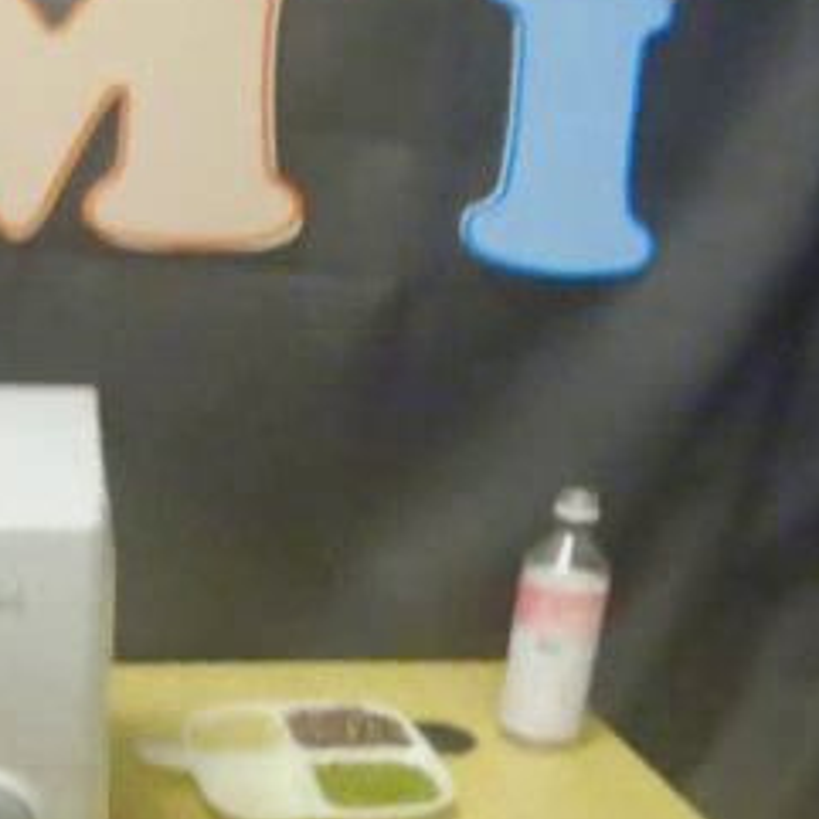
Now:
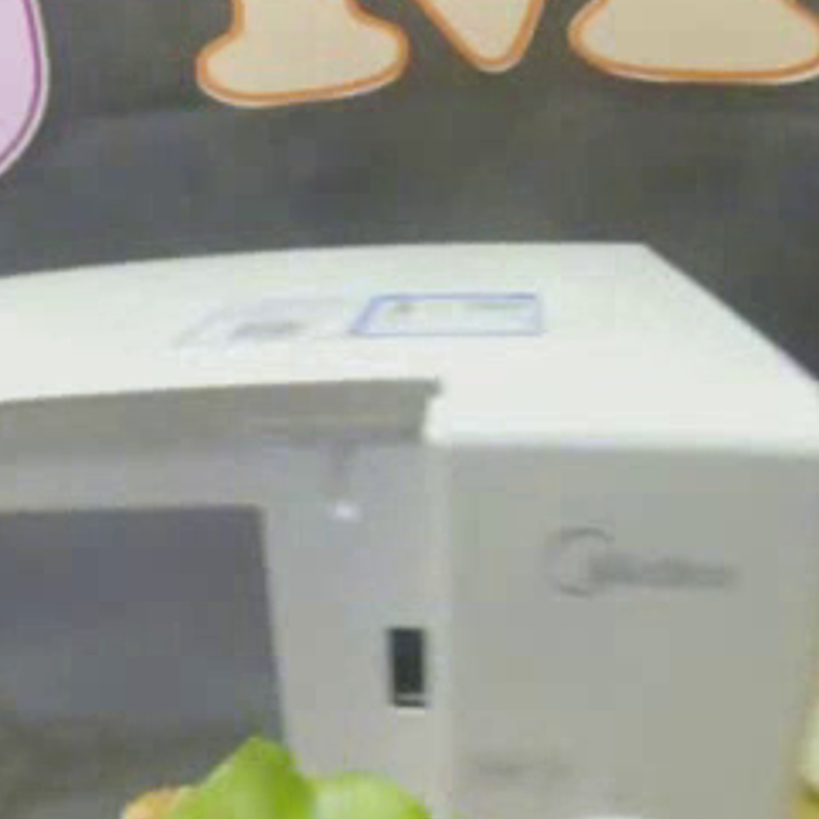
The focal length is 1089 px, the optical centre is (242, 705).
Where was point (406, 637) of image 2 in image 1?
out of view
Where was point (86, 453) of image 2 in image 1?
out of view
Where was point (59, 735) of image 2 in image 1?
out of view
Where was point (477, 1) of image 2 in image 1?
[12, 175]
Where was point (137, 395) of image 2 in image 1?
out of view
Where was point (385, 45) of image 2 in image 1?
out of view
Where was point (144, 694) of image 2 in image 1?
out of view
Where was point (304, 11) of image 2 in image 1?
out of view
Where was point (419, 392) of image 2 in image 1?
out of view
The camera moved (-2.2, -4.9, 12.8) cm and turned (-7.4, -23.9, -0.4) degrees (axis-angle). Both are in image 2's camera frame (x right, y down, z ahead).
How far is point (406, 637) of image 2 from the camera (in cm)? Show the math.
Same point in image 1: out of view, so can't triangulate
Depth by eye ≈ 25.4 cm
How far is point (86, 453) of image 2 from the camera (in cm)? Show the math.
Same point in image 1: out of view, so can't triangulate
Depth by eye ≈ 24.2 cm
